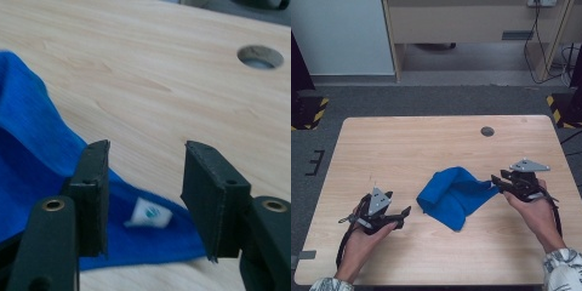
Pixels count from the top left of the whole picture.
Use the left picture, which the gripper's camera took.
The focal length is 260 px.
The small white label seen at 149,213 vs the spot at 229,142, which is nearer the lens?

small white label seen at 149,213

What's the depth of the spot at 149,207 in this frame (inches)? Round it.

7

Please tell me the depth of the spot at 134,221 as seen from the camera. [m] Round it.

0.18

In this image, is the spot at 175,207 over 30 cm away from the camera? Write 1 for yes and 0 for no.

0

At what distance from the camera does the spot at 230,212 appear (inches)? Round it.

3

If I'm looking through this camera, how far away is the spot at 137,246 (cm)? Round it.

17

